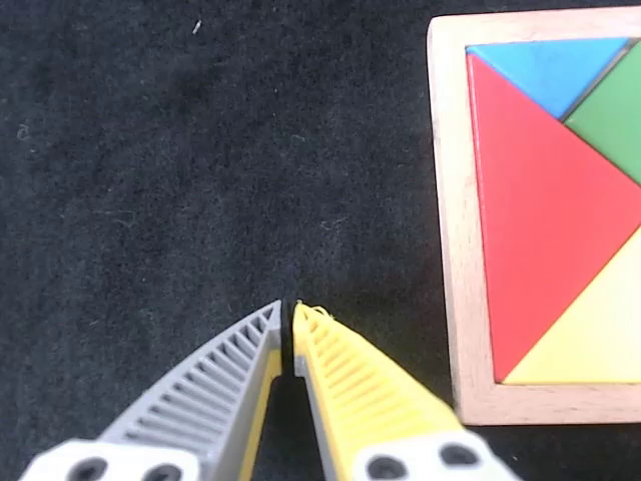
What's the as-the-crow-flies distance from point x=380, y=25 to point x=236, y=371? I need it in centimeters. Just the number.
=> 11.4
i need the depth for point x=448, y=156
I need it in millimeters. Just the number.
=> 135
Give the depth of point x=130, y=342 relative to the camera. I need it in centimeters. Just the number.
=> 13.7
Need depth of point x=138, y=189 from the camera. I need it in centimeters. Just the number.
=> 14.3
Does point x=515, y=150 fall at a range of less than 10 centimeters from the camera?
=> no
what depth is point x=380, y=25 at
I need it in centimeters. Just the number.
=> 14.6
